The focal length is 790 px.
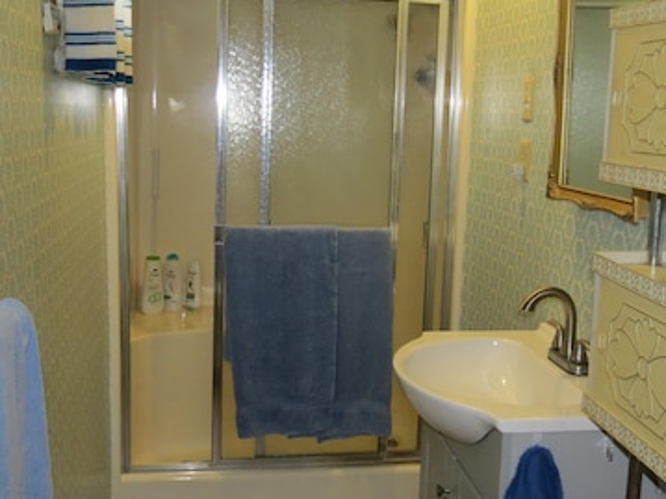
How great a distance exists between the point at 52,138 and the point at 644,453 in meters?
1.35

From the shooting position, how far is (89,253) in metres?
2.35

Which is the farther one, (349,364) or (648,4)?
(349,364)

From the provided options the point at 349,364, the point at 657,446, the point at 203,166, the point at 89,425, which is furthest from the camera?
the point at 203,166

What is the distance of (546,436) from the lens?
155 cm

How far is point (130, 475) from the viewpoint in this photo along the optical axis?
2947 millimetres

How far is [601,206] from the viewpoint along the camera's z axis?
180cm

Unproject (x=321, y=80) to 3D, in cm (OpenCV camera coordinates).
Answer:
(-4, -60, 280)

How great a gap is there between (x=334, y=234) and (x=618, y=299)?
5.08 ft

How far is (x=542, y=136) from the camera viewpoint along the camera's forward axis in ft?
7.08

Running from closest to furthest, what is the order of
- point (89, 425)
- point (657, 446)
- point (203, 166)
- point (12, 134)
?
1. point (657, 446)
2. point (12, 134)
3. point (89, 425)
4. point (203, 166)

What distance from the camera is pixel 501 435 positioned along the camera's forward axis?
1566 mm

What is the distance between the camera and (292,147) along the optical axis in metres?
2.82

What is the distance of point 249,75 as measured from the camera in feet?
9.10

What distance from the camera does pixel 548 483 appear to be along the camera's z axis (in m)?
1.54

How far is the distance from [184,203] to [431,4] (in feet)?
4.97

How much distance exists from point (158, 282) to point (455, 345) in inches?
71.3

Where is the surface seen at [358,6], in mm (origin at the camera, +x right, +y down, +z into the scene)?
(93, -859, 2787)

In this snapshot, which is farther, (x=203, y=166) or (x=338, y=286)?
(x=203, y=166)

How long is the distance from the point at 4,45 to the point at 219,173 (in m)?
1.45

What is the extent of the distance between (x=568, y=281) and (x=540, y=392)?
320 mm

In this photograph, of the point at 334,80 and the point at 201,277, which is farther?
the point at 201,277

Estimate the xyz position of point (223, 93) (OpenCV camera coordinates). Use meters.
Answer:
(-0.38, -0.54, 2.76)
